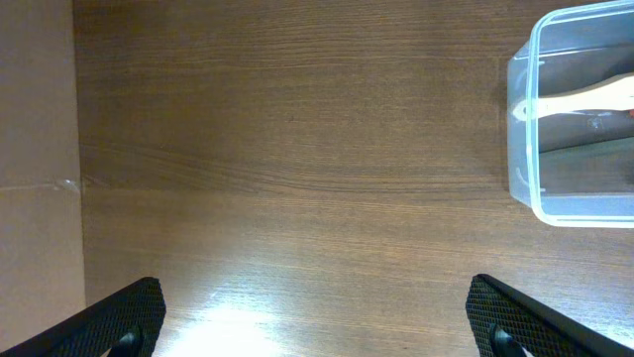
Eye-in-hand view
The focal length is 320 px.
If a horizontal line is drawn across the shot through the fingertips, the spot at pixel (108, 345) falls below it.
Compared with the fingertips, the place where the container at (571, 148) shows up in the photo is higher.
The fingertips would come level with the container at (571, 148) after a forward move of 267 mm.
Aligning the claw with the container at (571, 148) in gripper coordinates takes 283 mm to the right and 53 mm down.
